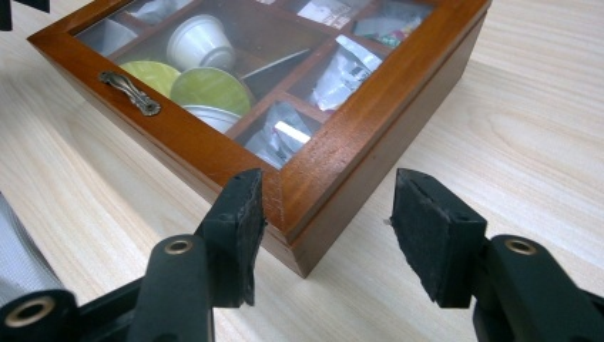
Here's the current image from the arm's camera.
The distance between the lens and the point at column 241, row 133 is 16.2 cm.
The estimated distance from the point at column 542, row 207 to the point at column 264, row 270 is 16.2 cm.
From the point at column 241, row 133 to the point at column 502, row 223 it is 15.3 cm.
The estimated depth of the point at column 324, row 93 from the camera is 17.4 cm.
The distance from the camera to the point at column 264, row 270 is 17.4 cm.
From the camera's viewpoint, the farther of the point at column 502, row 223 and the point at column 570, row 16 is the point at column 570, row 16.
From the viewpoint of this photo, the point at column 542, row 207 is 17.5 cm away.
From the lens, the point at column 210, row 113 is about 17.2 cm away.
